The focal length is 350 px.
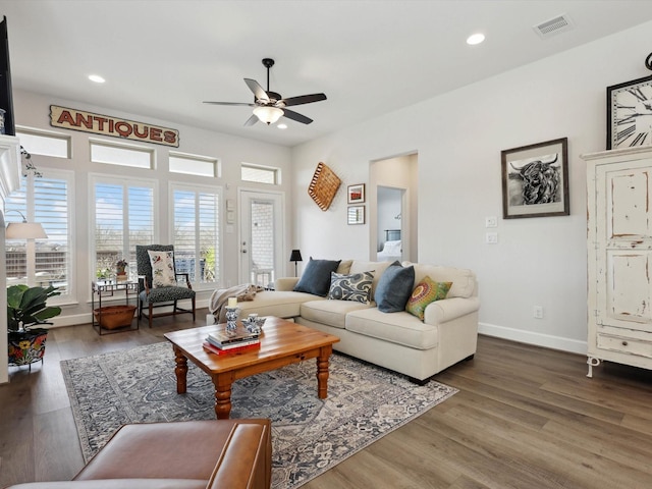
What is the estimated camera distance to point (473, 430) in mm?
1984

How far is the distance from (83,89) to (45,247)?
2030mm

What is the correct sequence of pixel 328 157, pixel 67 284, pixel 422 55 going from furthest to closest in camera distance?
pixel 328 157 → pixel 67 284 → pixel 422 55

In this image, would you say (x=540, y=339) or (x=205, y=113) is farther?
(x=205, y=113)

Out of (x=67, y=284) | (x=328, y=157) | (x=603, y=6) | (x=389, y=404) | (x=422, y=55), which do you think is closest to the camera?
(x=389, y=404)

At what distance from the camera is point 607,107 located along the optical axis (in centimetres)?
307

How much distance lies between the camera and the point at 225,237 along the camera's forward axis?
5.96 m

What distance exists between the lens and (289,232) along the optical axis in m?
6.82

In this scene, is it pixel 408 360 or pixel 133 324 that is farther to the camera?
pixel 133 324

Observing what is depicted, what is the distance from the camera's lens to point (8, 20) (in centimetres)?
289

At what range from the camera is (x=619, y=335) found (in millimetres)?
2570

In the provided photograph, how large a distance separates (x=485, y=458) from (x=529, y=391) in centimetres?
101

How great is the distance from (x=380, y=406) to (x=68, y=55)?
4.31 metres

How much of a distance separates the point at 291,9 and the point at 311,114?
7.53ft

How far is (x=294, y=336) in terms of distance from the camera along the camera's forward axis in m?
2.54

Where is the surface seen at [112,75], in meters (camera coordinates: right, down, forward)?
(-2.38, -1.88, 3.86)

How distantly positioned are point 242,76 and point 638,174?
12.3ft

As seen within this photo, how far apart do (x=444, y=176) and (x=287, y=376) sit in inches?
121

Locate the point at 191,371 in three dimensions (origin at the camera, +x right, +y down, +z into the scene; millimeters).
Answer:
(-1134, 1065, 2904)

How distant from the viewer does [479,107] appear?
4.04 metres

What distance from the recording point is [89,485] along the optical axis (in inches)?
32.5

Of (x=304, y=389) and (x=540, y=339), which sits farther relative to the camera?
(x=540, y=339)

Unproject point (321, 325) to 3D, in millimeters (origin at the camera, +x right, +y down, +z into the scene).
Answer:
(-46, 812, 3467)
